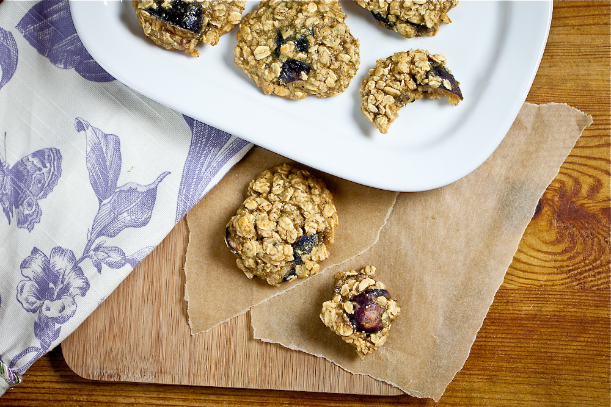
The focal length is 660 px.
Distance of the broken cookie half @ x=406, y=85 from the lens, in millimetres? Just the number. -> 383
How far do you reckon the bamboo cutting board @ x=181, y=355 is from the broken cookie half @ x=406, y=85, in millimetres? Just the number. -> 222
